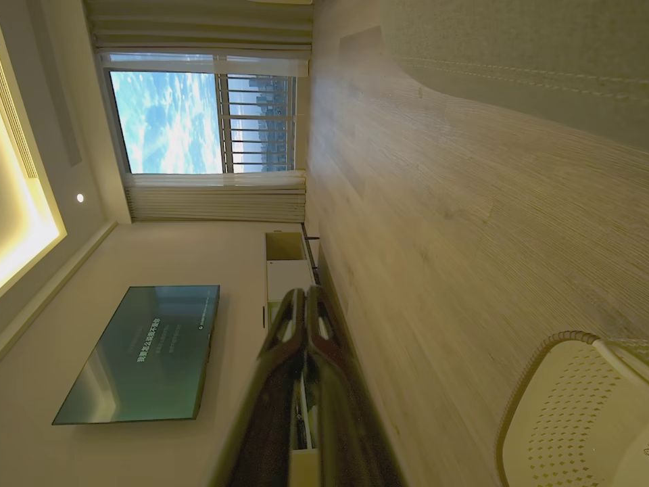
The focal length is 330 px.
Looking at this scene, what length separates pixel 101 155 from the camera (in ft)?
10.446

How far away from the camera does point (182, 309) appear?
227.8 centimetres

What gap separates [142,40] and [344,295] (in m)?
2.902

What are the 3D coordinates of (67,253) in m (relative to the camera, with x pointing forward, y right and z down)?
(3.017, -2.440, 0.102)

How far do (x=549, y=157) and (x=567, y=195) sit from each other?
78 mm

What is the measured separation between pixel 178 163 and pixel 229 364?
8.256 ft

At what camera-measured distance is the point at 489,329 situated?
75.6 cm

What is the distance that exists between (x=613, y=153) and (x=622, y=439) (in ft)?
1.285

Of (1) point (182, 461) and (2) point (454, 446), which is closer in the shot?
(2) point (454, 446)

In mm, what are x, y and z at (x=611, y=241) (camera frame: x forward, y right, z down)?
(487, 404, -2)

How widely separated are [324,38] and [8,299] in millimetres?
3062

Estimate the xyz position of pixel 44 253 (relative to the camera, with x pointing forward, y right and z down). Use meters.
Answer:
(2.721, -2.419, 0.086)

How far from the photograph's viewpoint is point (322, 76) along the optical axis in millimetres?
2588

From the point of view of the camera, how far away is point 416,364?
1124 mm

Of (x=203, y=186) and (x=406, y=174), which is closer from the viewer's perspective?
(x=406, y=174)

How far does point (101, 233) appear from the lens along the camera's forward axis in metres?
3.396

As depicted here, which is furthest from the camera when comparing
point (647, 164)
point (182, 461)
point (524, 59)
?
point (182, 461)

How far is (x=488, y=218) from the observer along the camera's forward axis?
0.750 meters

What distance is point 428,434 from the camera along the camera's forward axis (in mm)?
1051

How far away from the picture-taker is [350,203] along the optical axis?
6.206 ft

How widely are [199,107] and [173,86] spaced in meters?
0.311

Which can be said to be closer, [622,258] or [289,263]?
[622,258]

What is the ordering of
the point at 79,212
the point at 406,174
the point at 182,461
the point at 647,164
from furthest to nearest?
the point at 79,212 > the point at 182,461 > the point at 406,174 > the point at 647,164
